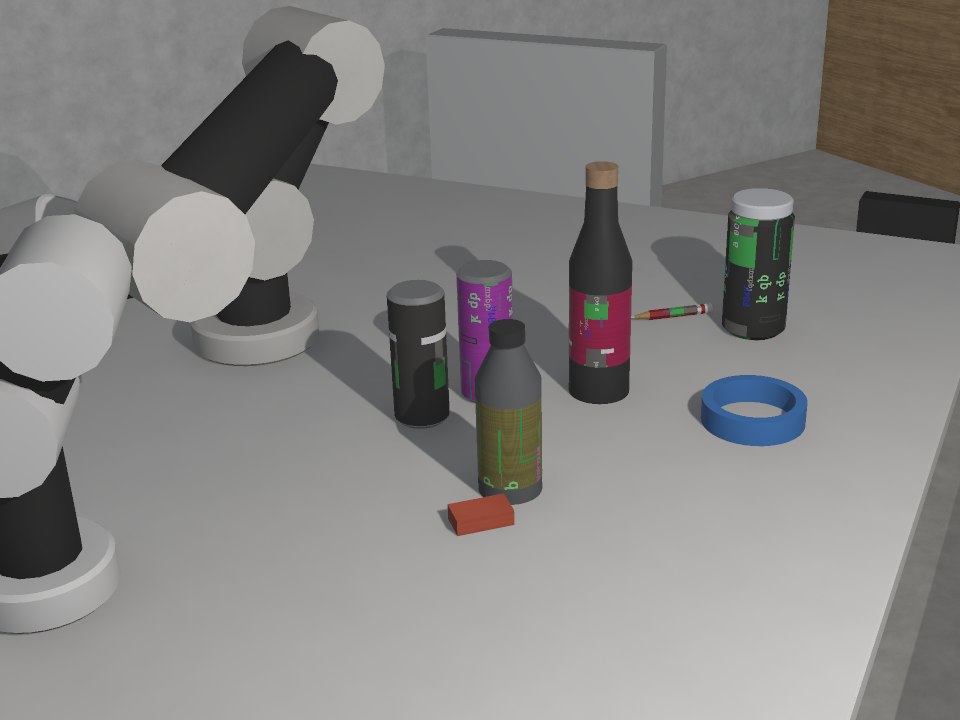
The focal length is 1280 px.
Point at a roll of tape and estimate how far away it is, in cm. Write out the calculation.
Pixel: (754, 426)
Edge pixels: (701, 410), (806, 410)
Span in the image = 806 − 701 = 105 px
Physical span ≈ 9.5 cm
Distance from the camera = focal length × physical span ÷ span in the image = 1280 × 9.5 ÷ 105 = 115.8 cm
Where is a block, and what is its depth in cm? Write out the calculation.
Pixel: (480, 514)
Edge pixels: (449, 520), (512, 508)
Span in the image = √((512 − 449)² + (520 − 508)²) = 64 px
Physical span ≈ 5.3 cm
Distance from the camera = focal length × physical span ÷ span in the image = 1280 × 5.3 ÷ 64 = 106.0 cm
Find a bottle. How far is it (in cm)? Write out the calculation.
Pixel: (600, 295)
Edge pixels: (600, 161), (600, 403)
Span in the image = 403 − 161 = 242 px
Physical span ≈ 23.6 cm
Distance from the camera = focal length × physical span ÷ span in the image = 1280 × 23.6 ÷ 242 = 124.8 cm
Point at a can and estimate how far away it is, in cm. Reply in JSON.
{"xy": [479, 310], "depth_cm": 120.3}
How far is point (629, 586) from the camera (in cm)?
97.7
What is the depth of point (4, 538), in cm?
93.5
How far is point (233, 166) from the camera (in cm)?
107.3
